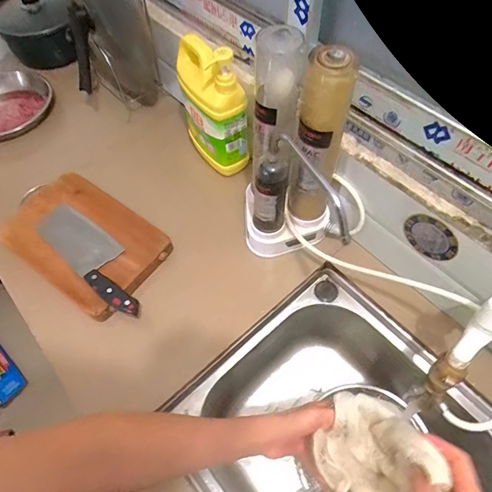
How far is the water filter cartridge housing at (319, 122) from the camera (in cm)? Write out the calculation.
Endpoints: (339, 44), (298, 220)
True size: about 24.0 cm
Apparent size = sqrt((339 - 298)^2 + (220 - 44)^2) = 181 px
Focal length: about 360 px
Depth = focal length * true size / apparent size = 360 * 24.0 / 181 = 47.7 cm
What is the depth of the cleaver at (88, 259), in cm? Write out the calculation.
Endpoints: (42, 218), (139, 315)
True size: about 22.4 cm
Apparent size = sqrt((139 - 42)^2 + (315 - 218)^2) = 137 px
Depth = focal length * true size / apparent size = 360 * 22.4 / 137 = 58.9 cm
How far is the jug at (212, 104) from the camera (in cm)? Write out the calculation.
Endpoints: (194, 33), (223, 176)
True size: about 25.3 cm
Apparent size = sqrt((223 - 194)^2 + (176 - 33)^2) = 146 px
Depth = focal length * true size / apparent size = 360 * 25.3 / 146 = 62.4 cm
